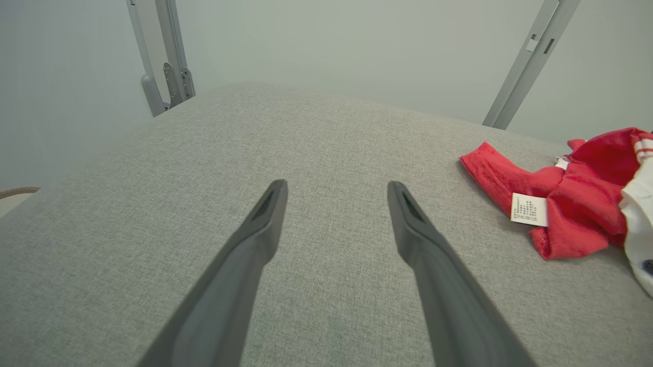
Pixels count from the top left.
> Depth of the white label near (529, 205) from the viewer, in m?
0.218 meters
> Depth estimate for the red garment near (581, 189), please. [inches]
8.3 inches
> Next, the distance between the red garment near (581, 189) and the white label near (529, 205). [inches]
1.9 inches
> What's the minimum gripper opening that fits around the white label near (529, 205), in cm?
3.1 centimeters
